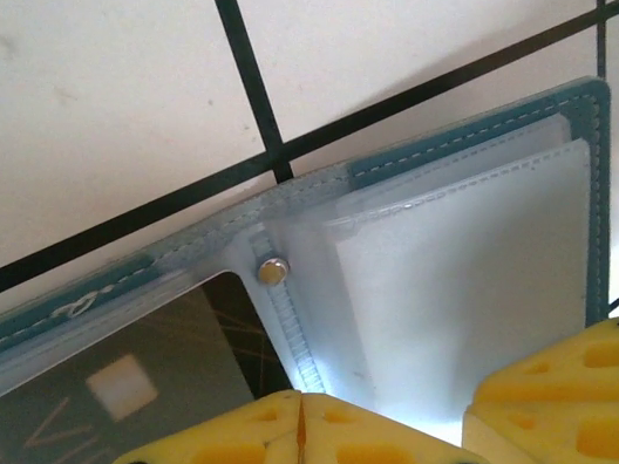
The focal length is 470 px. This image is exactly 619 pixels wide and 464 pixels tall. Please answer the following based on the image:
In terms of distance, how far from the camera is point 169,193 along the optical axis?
8.6cm

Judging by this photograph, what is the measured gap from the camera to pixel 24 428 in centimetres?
7.7

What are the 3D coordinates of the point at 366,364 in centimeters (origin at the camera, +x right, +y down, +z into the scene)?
(1.2, 2.8, 9.6)

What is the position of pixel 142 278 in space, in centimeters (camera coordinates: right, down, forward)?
(-3.0, 0.8, 8.3)

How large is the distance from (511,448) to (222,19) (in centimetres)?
9.1

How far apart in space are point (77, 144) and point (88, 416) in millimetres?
48

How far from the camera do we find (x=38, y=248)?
3.06 inches

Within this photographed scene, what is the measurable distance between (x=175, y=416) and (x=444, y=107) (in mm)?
90

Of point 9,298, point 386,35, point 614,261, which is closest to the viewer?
point 9,298

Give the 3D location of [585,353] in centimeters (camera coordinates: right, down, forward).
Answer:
(5.9, 2.6, 10.0)

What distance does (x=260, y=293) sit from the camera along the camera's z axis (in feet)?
0.30

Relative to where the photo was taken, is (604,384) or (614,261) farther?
(614,261)

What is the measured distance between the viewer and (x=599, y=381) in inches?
3.52

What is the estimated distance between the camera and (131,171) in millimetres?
82

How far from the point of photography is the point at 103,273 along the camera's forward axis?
81 mm

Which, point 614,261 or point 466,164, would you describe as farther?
point 614,261

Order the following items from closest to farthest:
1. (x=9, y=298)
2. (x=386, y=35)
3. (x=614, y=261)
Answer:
(x=9, y=298)
(x=386, y=35)
(x=614, y=261)

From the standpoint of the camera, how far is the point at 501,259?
0.10 m

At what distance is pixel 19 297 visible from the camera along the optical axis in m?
0.08

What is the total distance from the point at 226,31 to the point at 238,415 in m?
0.07

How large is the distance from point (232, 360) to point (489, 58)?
0.09m

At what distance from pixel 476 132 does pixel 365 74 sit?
27 mm
